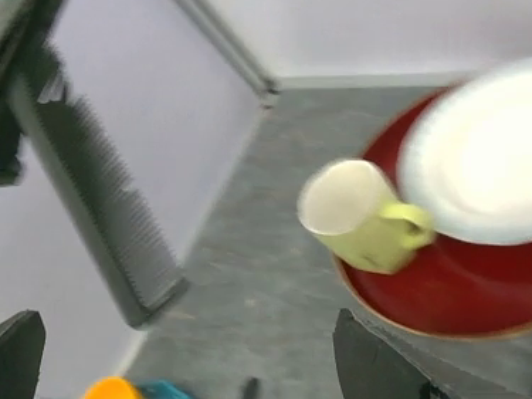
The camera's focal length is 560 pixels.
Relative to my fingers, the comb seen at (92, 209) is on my left.
